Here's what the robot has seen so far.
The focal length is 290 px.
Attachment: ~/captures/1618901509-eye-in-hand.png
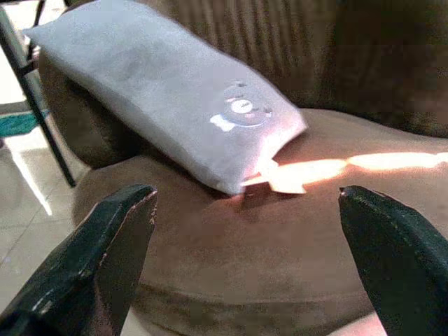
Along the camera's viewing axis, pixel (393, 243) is 7.1 cm out.
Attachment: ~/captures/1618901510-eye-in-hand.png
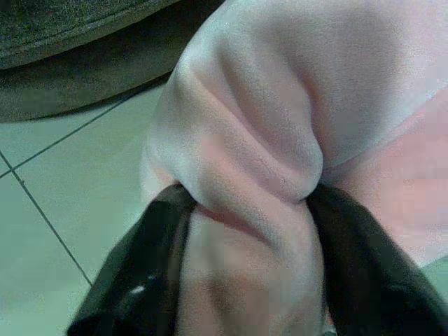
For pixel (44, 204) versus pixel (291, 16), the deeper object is pixel (44, 204).
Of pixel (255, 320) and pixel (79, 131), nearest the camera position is pixel (255, 320).
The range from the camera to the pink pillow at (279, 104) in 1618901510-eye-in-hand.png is 7.4 cm.
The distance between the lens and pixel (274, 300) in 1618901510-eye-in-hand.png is 7.1 cm.
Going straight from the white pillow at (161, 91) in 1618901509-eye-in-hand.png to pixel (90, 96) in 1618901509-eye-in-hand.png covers 18.6 cm.
